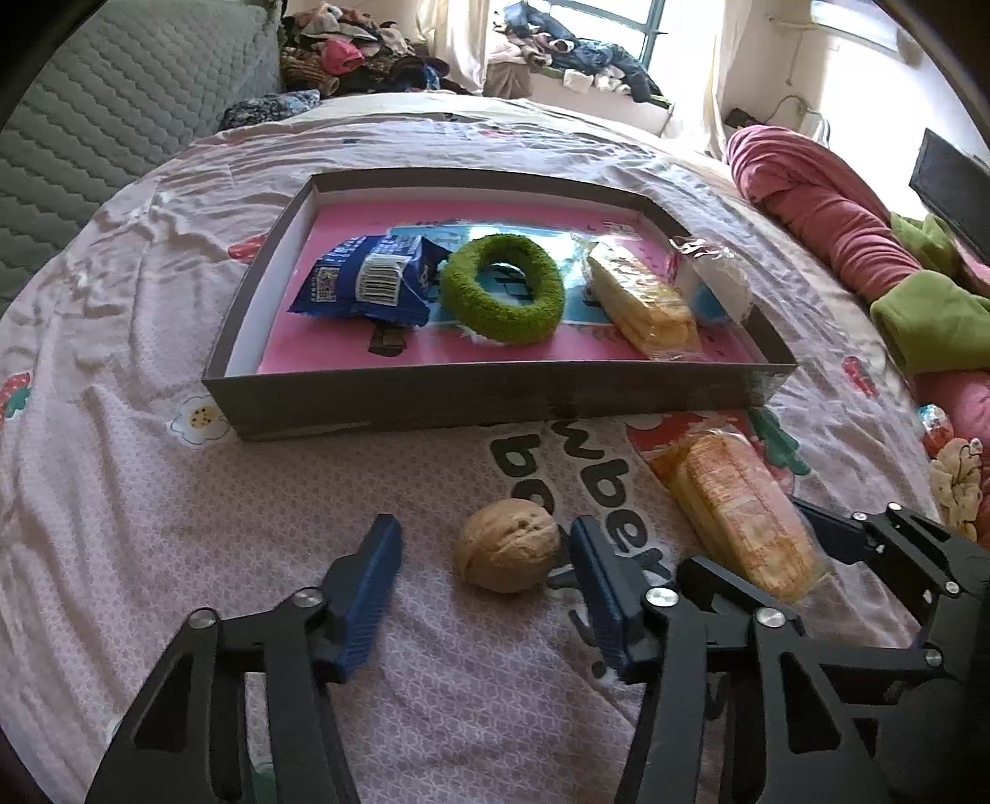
**Question:** If someone said the walnut is nearer the camera than the blue snack packet at pixel column 370, row 279, would they be right or wrong?
**Answer:** right

**Question:** When painting this scene from back to front, would the walnut be painted after the blue snack packet at pixel column 370, row 279?
**Answer:** yes

**Question:** If this photo were turned upside down, which would then appear higher in it: the walnut or the blue snack packet at pixel column 370, row 279?
**Answer:** the walnut

